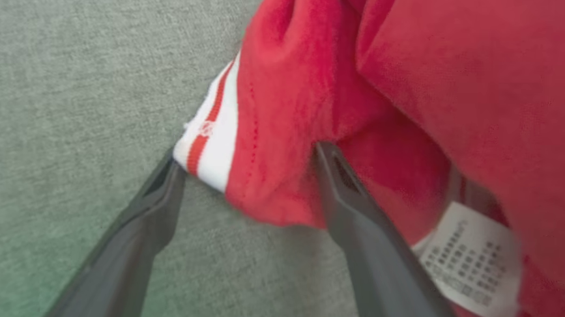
- distance camera point (143, 117)
- The depth is 9.3 cm.
- Find the real distance, not the image one, between point (244, 281) and point (143, 117).
- Somewhere around 5.8 cm.
- Distance of point (290, 45) from the lens?
- It's 9.8 cm away.
- Looking at this photo, what's the depth of point (77, 264)?
- 7.8 cm.
